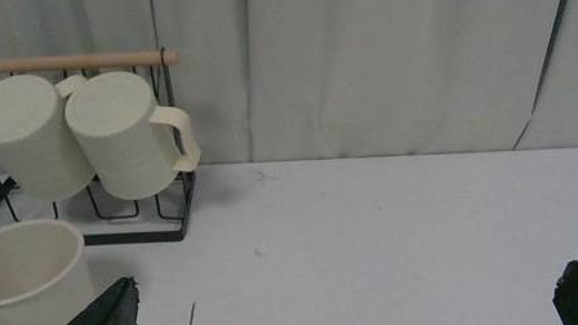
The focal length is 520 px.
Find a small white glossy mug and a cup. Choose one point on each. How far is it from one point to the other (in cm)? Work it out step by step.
Small white glossy mug: pixel (16, 119), depth ~ 42.0 cm
Cup: pixel (21, 281), depth ~ 41.8 cm
Gap in the image plane ~ 13.4 cm
Depth gap = 42.0 - 41.8 = 0.2 cm
Straight-line distance = sqrt(gap in the image plane**2 + depth gap**2) = sqrt(13.4**2 + 0.2**2) = 13.4 cm
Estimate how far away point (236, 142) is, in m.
0.632
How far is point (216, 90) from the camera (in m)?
0.579
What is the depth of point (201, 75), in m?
0.565
